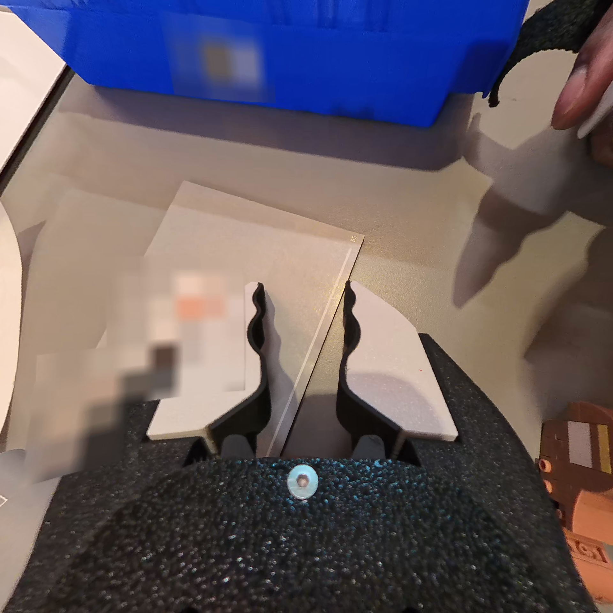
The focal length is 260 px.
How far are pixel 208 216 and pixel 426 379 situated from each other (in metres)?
0.155

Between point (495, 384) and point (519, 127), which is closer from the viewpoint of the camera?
point (495, 384)

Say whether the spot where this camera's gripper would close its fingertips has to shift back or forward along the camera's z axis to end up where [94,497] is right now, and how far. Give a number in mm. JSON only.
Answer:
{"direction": "back", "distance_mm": 93}

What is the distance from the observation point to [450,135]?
0.159 meters

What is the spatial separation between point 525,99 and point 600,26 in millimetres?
93

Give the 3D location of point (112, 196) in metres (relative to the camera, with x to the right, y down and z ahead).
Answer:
(-0.136, -0.077, 0.181)

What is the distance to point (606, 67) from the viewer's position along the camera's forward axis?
0.077 meters

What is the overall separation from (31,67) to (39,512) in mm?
326

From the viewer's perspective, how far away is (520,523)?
0.155 feet

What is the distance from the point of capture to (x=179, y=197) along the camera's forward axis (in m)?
0.171

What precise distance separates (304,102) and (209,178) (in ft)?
0.258

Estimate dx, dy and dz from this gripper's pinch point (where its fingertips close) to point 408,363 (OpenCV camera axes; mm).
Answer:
(33, 29, -63)

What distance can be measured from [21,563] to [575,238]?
0.960 ft

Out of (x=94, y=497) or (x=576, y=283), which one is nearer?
(x=94, y=497)

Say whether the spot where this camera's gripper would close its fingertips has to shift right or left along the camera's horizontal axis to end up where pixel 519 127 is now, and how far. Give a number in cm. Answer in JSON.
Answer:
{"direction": "right", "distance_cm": 12.8}

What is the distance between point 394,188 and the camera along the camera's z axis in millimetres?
156

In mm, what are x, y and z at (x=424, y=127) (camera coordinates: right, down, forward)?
(74, -112, 162)

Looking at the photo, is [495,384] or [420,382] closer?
[420,382]

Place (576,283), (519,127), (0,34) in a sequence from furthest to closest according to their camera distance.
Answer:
(0,34) → (519,127) → (576,283)

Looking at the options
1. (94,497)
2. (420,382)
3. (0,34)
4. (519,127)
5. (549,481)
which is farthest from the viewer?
(0,34)

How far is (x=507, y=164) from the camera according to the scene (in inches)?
5.92

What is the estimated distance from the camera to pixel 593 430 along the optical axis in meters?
0.098

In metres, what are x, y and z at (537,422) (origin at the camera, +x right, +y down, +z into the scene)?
(0.110, 0.055, 0.122)

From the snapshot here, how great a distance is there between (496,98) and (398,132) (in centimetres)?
5.0

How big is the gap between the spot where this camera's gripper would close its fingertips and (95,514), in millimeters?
114

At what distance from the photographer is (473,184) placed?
150mm

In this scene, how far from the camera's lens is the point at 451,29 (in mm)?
108
